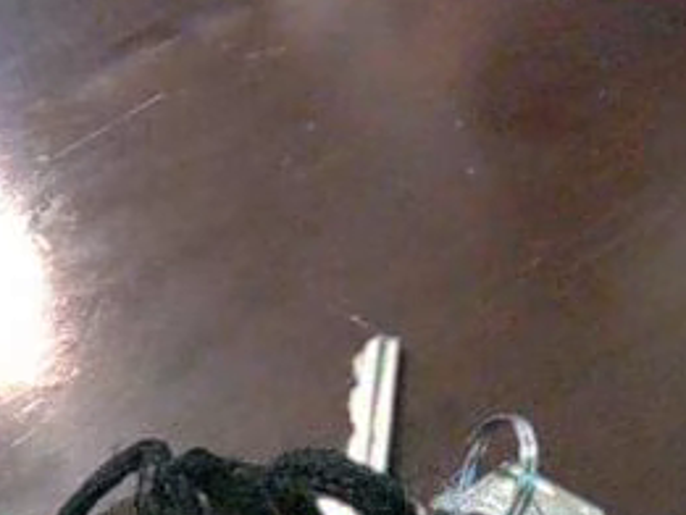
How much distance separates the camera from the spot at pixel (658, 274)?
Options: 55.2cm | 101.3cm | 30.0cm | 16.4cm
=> 16.4cm
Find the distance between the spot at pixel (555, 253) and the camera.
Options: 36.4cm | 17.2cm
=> 17.2cm
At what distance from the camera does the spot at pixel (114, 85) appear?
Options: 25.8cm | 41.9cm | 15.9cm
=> 25.8cm
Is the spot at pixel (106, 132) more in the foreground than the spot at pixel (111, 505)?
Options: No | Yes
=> No
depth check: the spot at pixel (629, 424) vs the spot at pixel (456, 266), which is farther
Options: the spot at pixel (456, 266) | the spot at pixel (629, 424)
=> the spot at pixel (456, 266)
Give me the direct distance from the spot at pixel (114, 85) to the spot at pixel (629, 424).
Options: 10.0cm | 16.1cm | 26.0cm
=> 16.1cm
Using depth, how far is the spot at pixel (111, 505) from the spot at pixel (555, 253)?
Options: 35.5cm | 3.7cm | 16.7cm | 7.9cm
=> 7.9cm
